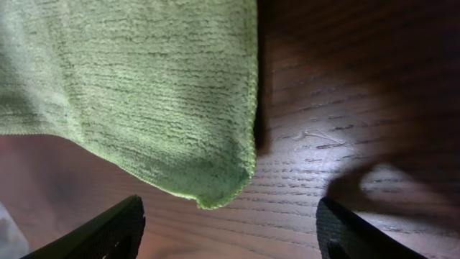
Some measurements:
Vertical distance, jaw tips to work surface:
2.5 centimeters
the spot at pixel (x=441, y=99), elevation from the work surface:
0.0 centimeters
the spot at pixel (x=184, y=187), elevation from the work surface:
1.5 centimeters
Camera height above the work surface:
8.4 centimeters
